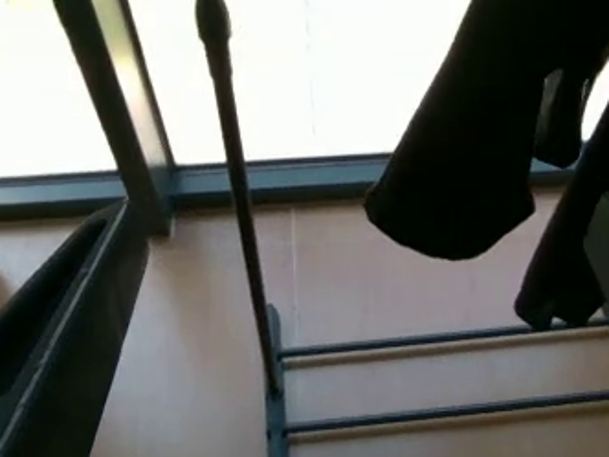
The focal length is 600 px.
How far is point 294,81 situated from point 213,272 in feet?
1.601

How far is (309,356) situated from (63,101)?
85.3 centimetres

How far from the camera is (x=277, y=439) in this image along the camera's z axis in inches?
45.12

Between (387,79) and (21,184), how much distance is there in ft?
3.311

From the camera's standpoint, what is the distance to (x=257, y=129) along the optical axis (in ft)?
4.919

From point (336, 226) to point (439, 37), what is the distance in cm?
51.1

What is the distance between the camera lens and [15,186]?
1620 mm

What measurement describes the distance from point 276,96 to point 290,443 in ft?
2.562

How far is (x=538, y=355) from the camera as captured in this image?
123.4 cm

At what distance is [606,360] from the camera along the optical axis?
1213 mm

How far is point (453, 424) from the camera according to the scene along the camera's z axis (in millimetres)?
1151

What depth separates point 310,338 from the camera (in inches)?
51.29

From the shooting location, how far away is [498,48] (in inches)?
20.40

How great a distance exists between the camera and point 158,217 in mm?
1546

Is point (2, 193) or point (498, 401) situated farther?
point (2, 193)

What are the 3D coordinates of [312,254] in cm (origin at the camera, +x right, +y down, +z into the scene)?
(2.0, 6.2, 145.9)

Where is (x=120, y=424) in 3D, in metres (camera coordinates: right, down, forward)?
(-0.371, 0.396, 1.202)

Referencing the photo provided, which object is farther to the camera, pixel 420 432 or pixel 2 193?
pixel 2 193

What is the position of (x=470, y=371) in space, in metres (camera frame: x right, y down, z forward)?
(0.345, 0.298, 1.221)

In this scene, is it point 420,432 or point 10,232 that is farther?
point 10,232

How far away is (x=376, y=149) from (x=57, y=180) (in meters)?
0.859
